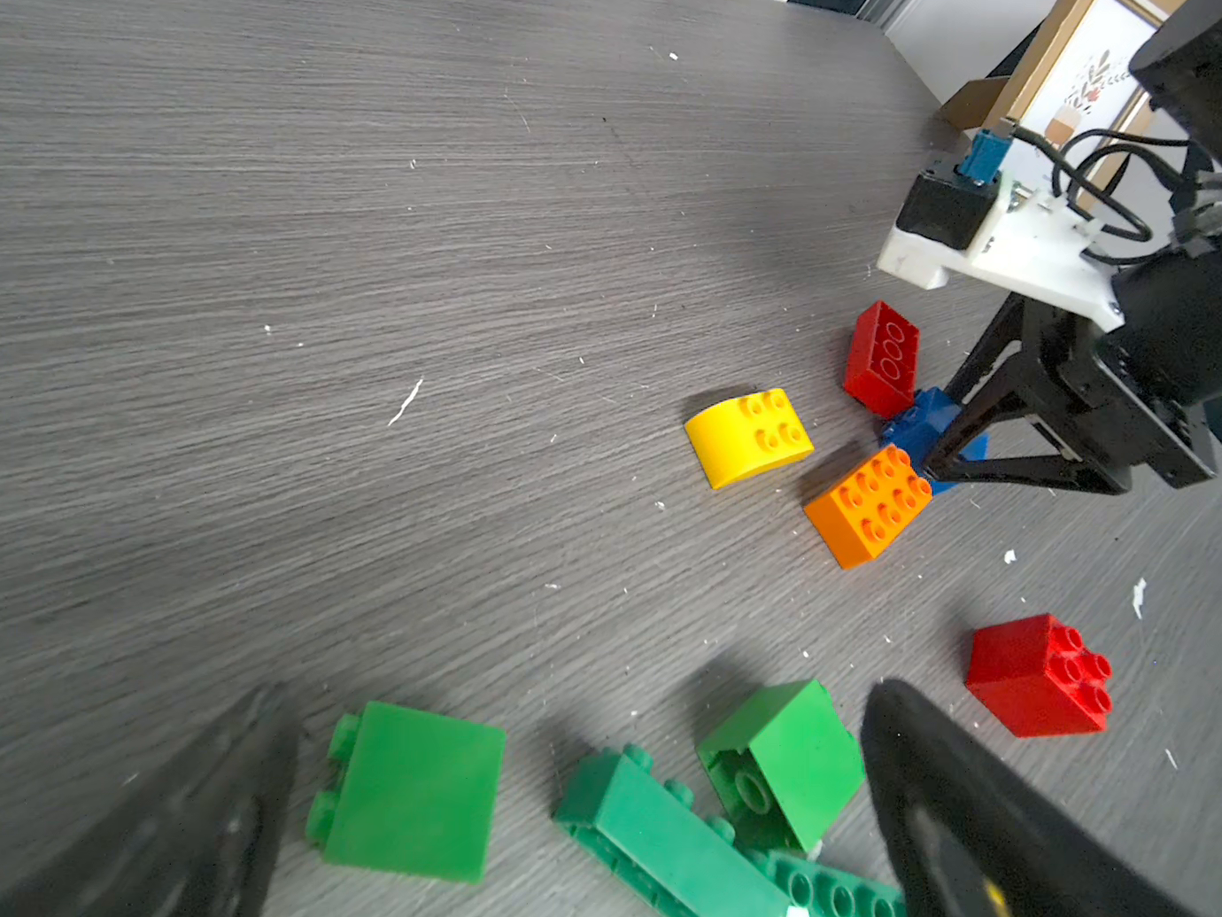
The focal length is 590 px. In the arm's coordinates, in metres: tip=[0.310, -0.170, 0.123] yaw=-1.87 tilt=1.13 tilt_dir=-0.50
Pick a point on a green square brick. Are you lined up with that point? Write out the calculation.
Green square brick: at (413, 791)
Going straight down, the gripper lands at: (453, 763)
Gap right in the image ≈ -0.009 m
Gap up in the image ≈ -0.006 m
Image right, in the arm's axes = (cos(yaw), sin(yaw)) = (cos(-1.87), sin(-1.87)) = (-0.295, -0.956)
Image up, in the arm's axes = (-sin(yaw), cos(yaw)) = (0.956, -0.295)
Move = gap right × image right + gap up × image up = -0.009 × (-0.295, -0.956) + (-0.006) × (0.956, -0.295) = (-0.003, 0.010) m
Goal = tip + move = (0.310, -0.170) + (-0.003, 0.010) = (0.307, -0.160) m
Distance to move = √((-0.003)² + 0.010²) = 0.010 m
Lined up (within 0.02 m)? 0.010 < 0.02, so yes
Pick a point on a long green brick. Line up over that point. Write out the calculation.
Long green brick: at (661, 838)
Going straight down, the gripper lands at: (453, 763)
Gap right in the image ≈ 0.061 m
Gap up in the image ≈ -0.015 m
Image right, in the arm's axes = (cos(yaw), sin(yaw)) = (cos(-1.87), sin(-1.87)) = (-0.295, -0.956)
Image up, in the arm's axes = (-sin(yaw), cos(yaw)) = (0.956, -0.295)
Move = gap right × image right + gap up × image up = 0.061 × (-0.295, -0.956) + (-0.015) × (0.956, -0.295) = (-0.032, -0.054) m
Goal = tip + move = (0.310, -0.170) + (-0.032, -0.054) = (0.278, -0.224) m
Distance to move = √((-0.032)² + (-0.054)²) = 0.063 m
Lined up before the move (within 0.02 m)? 0.063 ≥ 0.02, so no
